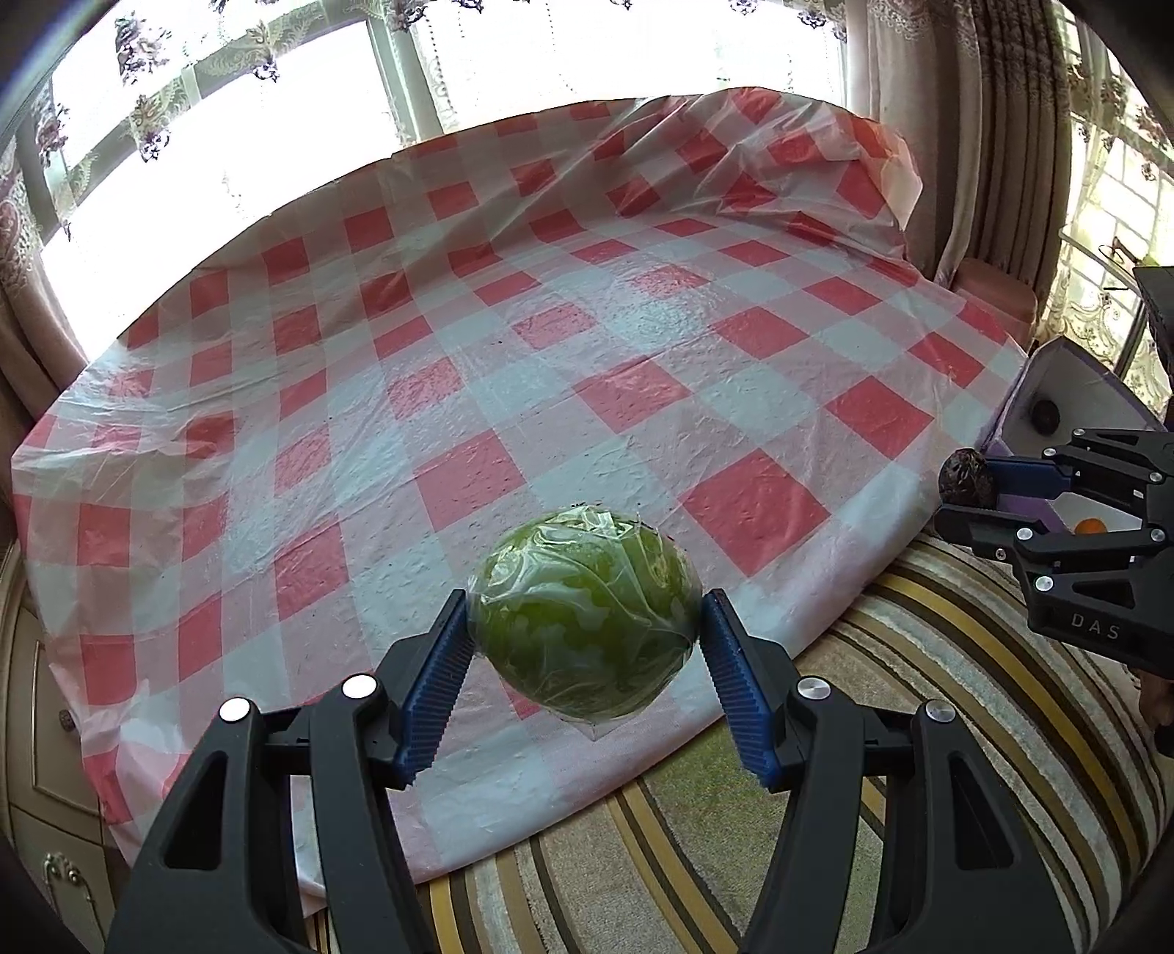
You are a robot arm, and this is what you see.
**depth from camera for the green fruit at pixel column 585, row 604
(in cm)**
9.3 cm

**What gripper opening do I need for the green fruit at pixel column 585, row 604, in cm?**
5.4 cm

